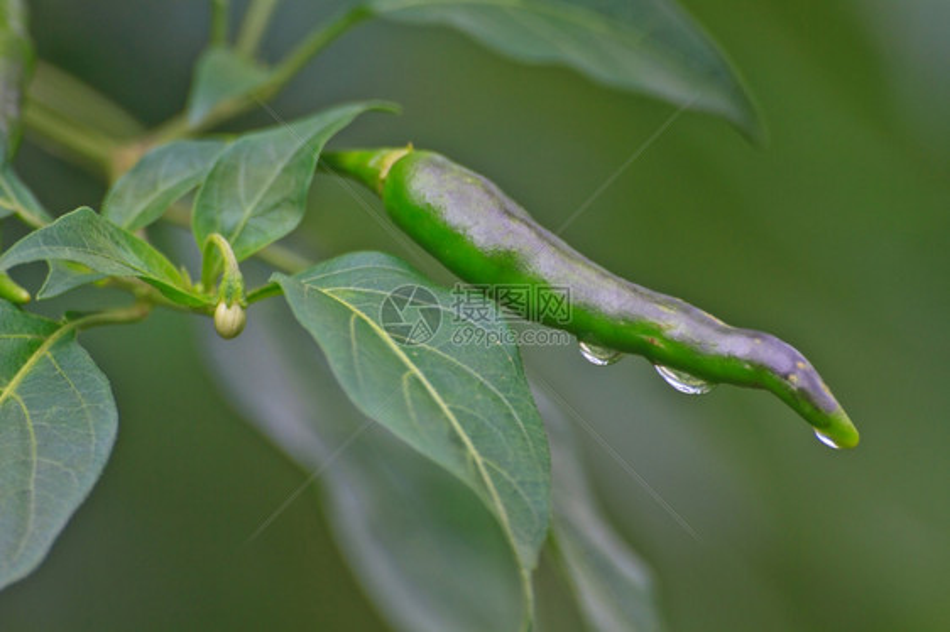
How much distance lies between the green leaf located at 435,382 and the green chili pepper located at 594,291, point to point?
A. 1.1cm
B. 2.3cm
B. 2.3cm
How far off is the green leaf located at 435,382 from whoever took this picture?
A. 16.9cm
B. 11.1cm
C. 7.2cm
A. 16.9cm
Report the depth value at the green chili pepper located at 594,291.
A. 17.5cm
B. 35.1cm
A. 17.5cm
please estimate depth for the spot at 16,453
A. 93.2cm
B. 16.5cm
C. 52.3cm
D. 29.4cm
B. 16.5cm
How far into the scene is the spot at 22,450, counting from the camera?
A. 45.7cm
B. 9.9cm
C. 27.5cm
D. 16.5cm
D. 16.5cm
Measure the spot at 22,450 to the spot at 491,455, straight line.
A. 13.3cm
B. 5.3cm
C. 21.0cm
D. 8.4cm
B. 5.3cm
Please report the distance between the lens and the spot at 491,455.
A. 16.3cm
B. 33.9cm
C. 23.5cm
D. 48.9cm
A. 16.3cm
